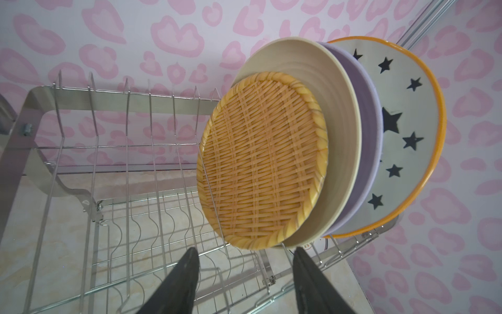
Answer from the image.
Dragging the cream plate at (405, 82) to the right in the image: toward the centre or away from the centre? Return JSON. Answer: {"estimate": "away from the centre"}
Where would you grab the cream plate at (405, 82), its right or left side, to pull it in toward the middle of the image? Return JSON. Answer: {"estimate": "left"}
